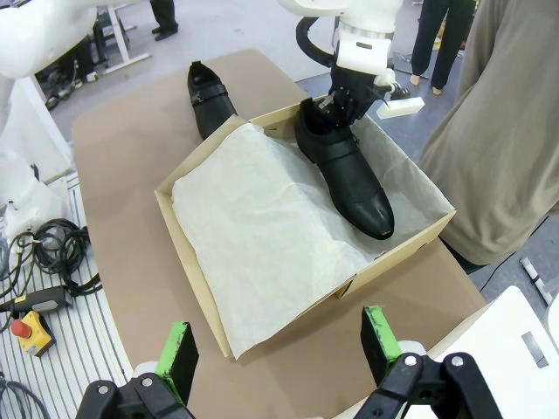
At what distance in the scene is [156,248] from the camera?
549 mm

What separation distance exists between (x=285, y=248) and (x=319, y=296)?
3.48 inches

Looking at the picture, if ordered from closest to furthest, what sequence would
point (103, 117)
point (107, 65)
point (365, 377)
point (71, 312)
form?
1. point (365, 377)
2. point (71, 312)
3. point (103, 117)
4. point (107, 65)

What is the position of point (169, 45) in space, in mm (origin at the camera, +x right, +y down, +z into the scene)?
(-1059, -1635, 2618)

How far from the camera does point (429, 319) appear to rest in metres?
0.481

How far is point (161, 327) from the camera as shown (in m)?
0.475

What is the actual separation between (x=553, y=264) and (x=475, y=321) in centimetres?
175.1

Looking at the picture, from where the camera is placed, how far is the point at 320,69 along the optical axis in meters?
2.411

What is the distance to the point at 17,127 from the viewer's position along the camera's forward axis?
1282 mm

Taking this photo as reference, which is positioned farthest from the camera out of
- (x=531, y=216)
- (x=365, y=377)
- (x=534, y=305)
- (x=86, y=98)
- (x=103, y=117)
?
(x=86, y=98)

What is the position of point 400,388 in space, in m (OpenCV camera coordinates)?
(0.035, 0.050, 0.079)

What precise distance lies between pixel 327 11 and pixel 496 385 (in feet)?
1.871

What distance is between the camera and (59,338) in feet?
1.853

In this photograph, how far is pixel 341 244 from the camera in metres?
0.426

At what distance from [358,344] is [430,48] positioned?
2.522 m

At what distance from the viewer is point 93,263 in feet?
2.243

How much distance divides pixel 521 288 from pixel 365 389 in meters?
1.493

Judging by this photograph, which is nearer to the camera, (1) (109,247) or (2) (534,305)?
(1) (109,247)

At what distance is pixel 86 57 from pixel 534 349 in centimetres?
311.2

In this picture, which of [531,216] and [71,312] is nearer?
[531,216]

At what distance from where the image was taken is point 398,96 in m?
0.394

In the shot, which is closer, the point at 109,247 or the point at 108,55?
the point at 109,247

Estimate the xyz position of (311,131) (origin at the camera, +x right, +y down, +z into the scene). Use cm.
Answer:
(5.2, -14.2, 51.7)
